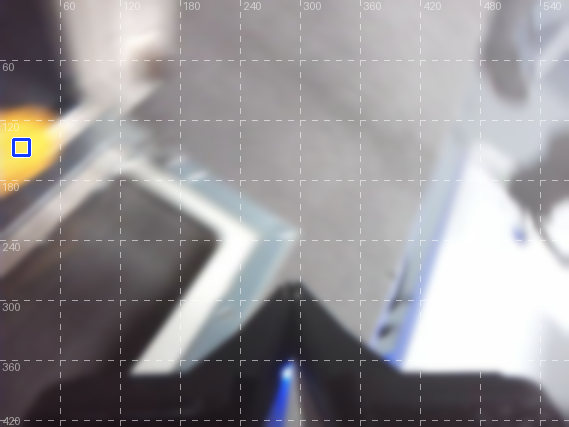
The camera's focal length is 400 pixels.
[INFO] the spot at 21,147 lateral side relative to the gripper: left
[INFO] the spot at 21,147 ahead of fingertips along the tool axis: 9.0 cm
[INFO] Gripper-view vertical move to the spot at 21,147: up
